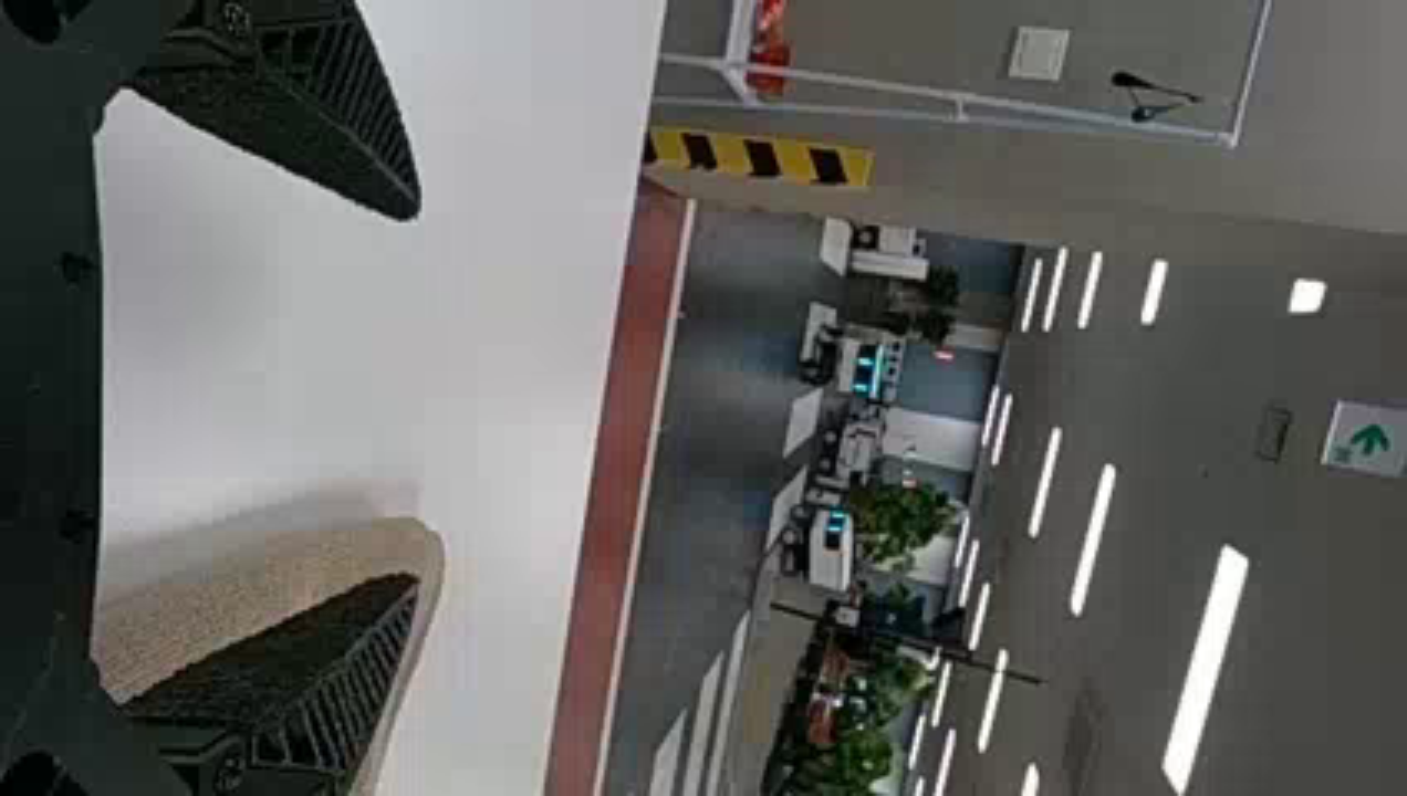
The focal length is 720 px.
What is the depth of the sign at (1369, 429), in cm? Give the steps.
Real size ≈ 21.3 cm
Edge pixels: (1362, 469), (1373, 407)
Apparent size = √((1373 - 1362)² + (469 - 407)²) = 63 px
Distance from the camera = focal length · real size / apparent size = 720 · 21.3 / 63 = 243.4 cm
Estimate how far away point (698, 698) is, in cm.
514.9
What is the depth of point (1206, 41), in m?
1.691
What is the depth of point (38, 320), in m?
0.098
